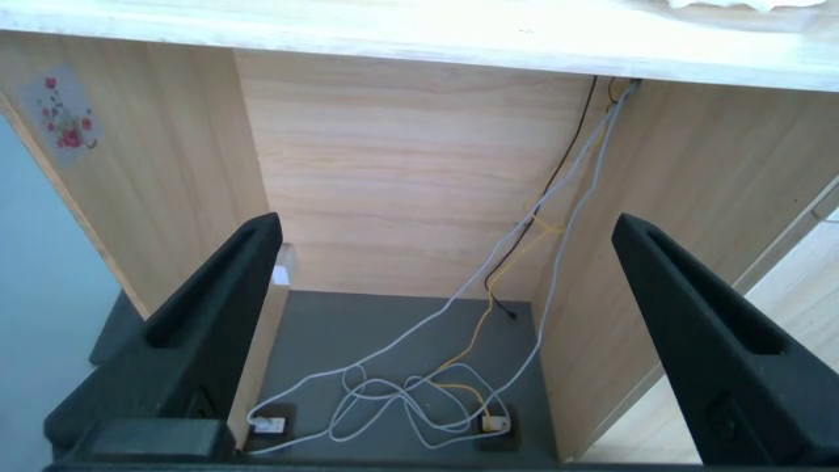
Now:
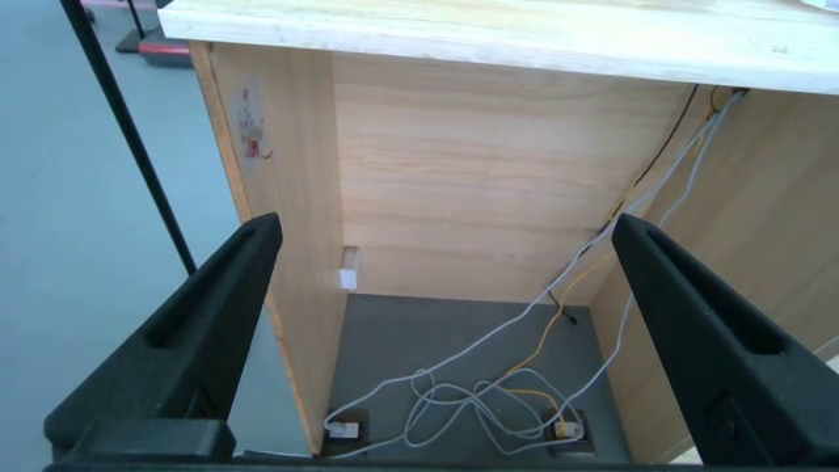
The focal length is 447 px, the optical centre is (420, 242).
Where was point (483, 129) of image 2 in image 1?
[393, 123]
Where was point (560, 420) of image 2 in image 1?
[485, 413]
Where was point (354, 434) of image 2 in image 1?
[280, 429]
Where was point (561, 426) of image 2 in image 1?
[488, 420]
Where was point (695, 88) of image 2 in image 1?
[594, 79]
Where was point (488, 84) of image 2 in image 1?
[390, 79]
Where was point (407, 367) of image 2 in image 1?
[340, 362]
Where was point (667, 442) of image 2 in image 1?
[583, 433]
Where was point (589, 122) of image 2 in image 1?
[496, 116]
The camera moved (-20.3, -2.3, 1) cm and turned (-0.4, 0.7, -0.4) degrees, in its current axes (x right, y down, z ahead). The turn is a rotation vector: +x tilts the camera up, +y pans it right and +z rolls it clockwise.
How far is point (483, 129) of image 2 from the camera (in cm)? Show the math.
In image 1: (393, 123)
Lens distortion: small
With the camera's turn undone = (393, 123) rotated by (0.4, -0.7, 0.4) degrees = (388, 119)
Parallax in x = 388 − 483 = -95 px
Pixels from centre = 388 − 420 = -32 px
Depth = (focal length × move right − pixels from centre × move ahead) / parallax = (447 × (-20.3) − (-32) × 1) / (-95) = (-9074.1 − (-32)) / (-95) = -9042.1 / (-95) = 95.2 cm
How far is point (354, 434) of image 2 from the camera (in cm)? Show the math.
In image 1: (280, 429)
Lens distortion: small
With the camera's turn undone = (280, 429) rotated by (0.4, -0.7, 0.4) degrees = (273, 425)
Parallax in x = 273 − 354 = -81 px
Pixels from centre = 273 − 420 = -147 px
Depth = (focal length × move right − pixels from centre × move ahead) / parallax = (447 × (-20.3) − (-147) × 1) / (-81) = (-9074.1 − (-147)) / (-81) = -8927.1 / (-81) = 110.2 cm
